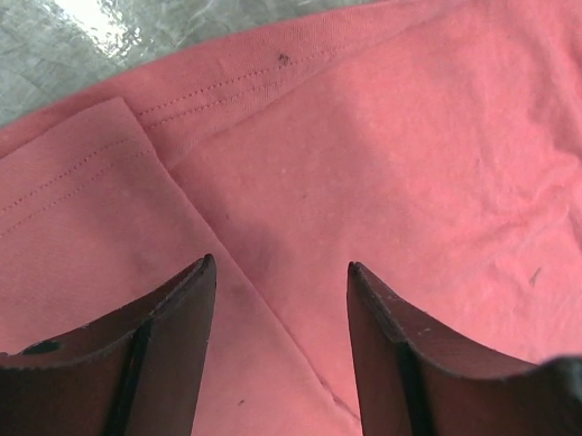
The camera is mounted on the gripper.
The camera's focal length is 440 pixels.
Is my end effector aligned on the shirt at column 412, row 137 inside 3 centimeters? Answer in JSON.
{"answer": false}
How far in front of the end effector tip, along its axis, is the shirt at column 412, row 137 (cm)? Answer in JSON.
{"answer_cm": 10}
